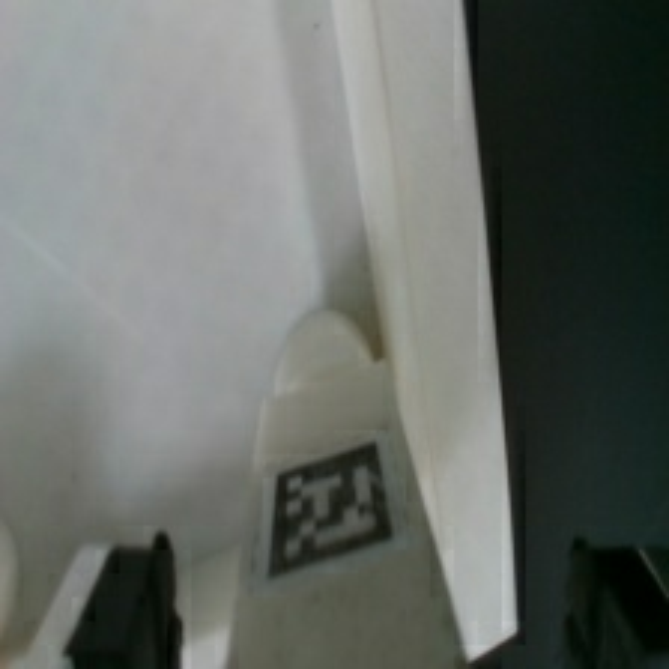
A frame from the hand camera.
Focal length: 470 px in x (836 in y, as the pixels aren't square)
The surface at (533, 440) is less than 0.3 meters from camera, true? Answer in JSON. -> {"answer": true}
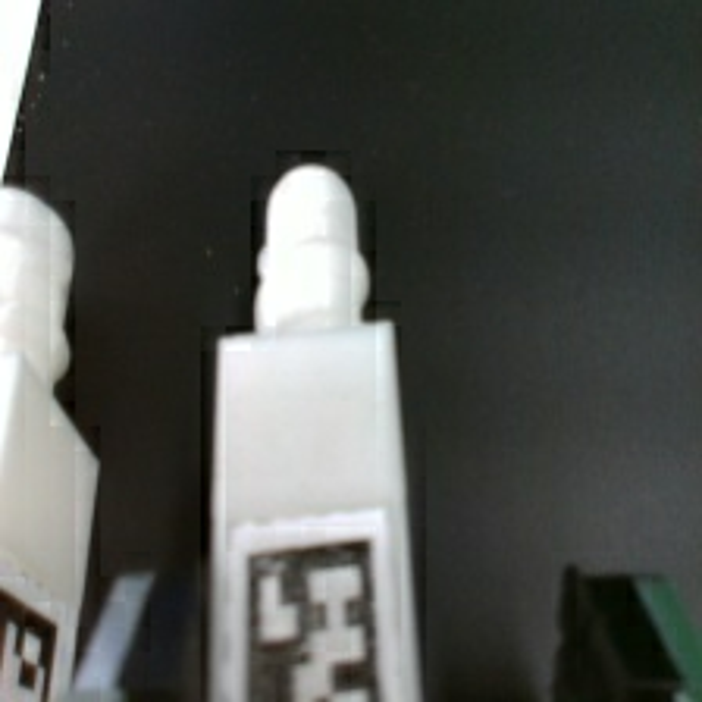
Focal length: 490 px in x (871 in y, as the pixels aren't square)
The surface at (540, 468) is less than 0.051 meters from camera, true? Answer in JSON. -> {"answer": false}
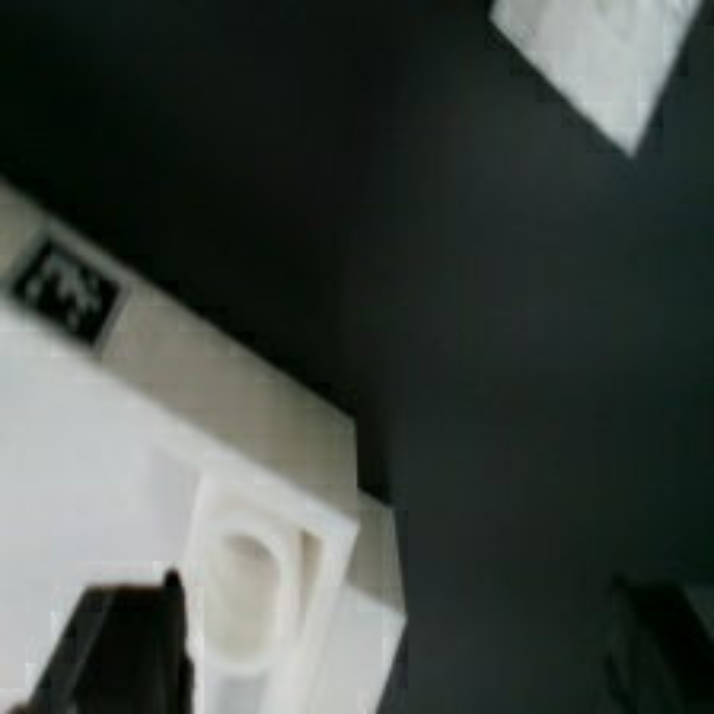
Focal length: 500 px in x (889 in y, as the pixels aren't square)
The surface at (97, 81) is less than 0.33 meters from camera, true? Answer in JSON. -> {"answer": true}
